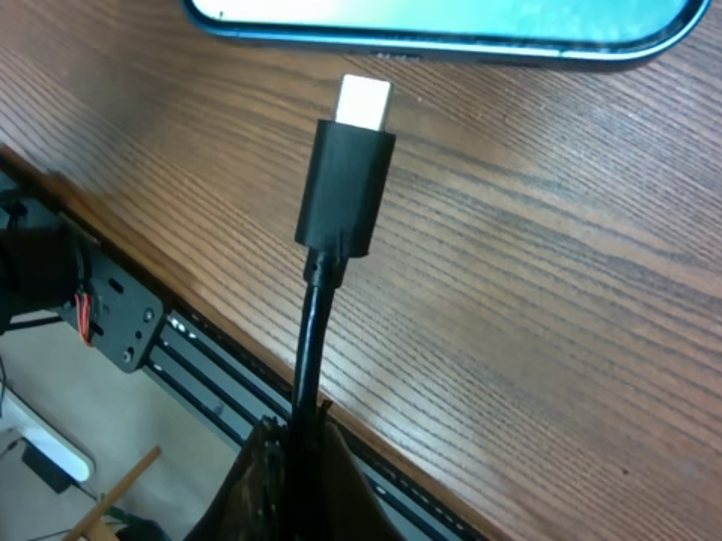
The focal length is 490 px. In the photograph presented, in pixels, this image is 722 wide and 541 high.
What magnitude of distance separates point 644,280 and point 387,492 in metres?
0.197

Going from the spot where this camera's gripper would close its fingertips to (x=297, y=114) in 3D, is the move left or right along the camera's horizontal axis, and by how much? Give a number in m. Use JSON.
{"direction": "left", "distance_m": 0.033}

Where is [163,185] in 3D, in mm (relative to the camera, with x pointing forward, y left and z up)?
(357, 151, 65)

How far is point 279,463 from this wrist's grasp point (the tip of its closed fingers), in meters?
0.022

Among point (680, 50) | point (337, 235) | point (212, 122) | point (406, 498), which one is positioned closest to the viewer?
point (337, 235)

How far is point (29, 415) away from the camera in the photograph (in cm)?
160.0

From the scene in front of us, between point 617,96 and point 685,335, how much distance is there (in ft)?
0.434

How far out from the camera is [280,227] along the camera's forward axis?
33.4 cm

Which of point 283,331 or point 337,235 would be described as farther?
point 283,331

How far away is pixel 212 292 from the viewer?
0.355 m

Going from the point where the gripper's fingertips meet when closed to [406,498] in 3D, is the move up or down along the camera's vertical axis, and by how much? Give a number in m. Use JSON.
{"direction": "down", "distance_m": 0.112}

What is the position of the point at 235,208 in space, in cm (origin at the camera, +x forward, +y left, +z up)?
(34.2, 9.0, 4.5)

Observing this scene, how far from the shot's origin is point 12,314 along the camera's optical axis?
28.7 centimetres

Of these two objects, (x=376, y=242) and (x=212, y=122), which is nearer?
(x=376, y=242)

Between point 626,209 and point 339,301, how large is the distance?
173 millimetres

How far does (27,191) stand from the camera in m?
0.366

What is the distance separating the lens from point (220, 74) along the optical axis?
33.4cm

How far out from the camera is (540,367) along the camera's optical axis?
29.9cm

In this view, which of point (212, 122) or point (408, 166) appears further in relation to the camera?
point (212, 122)

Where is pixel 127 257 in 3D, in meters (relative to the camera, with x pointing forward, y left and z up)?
(0.372, 0.187, 0.010)

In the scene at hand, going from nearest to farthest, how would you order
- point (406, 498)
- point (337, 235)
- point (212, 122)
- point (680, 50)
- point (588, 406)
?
point (337, 235) → point (680, 50) → point (588, 406) → point (406, 498) → point (212, 122)

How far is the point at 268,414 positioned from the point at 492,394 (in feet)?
0.481

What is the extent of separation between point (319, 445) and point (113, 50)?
0.387 metres

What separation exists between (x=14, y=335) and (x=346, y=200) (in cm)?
197.1

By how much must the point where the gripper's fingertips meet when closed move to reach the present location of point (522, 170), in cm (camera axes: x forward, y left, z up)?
(19.5, -10.2, 9.2)

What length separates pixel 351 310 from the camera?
32.6 centimetres

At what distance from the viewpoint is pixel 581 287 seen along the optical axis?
0.946 feet
